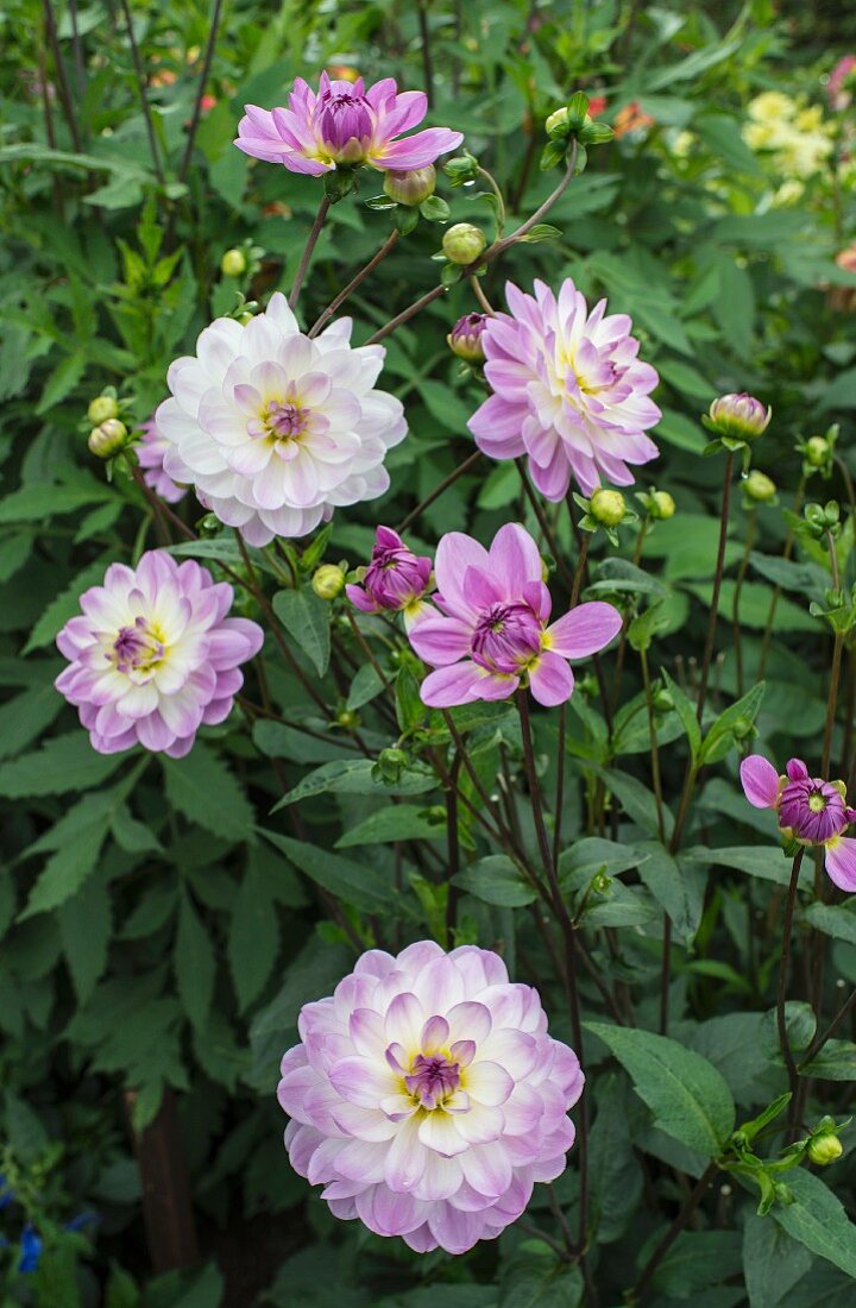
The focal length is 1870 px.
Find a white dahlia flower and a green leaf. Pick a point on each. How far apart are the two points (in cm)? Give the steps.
White dahlia flower: pixel (277, 423), depth: about 72.2 cm
Green leaf: pixel (674, 1086), depth: about 76.0 cm
Gap across the image: about 30.8 cm
Depth gap = 76.0 - 72.2 = 3.8 cm
Total distance = sqrt(gap across the image^2 + depth gap^2) = sqrt(30.8^2 + 3.8^2) = 31.0 cm
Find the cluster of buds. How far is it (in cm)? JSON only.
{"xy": [573, 133], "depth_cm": 74.0}
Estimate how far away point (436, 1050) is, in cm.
67.8
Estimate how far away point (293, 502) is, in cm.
72.0
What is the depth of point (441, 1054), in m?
0.680
